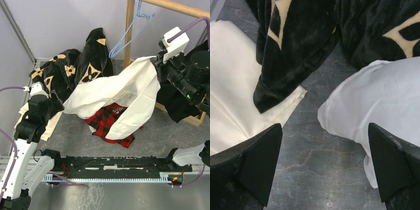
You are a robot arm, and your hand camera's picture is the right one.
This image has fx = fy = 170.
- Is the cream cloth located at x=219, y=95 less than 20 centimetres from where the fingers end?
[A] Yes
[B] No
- [B]
